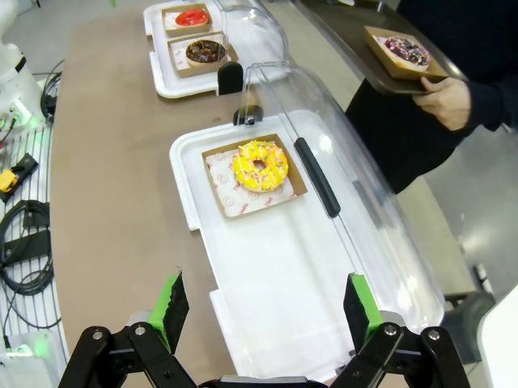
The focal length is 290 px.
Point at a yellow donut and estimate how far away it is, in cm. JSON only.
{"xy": [260, 179], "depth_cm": 48.0}
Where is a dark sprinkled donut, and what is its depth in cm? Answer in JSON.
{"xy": [401, 46], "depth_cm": 42.1}
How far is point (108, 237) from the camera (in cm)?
44.1
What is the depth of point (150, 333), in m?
0.093
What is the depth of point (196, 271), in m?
0.434
